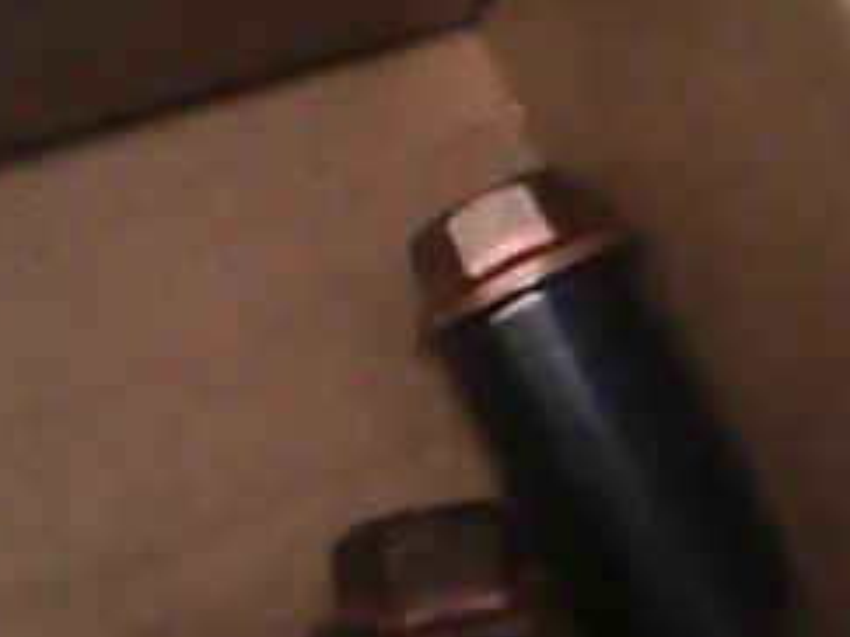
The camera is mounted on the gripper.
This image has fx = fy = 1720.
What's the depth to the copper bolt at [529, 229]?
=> around 14.1 cm
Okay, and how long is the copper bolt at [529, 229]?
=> around 1.7 cm
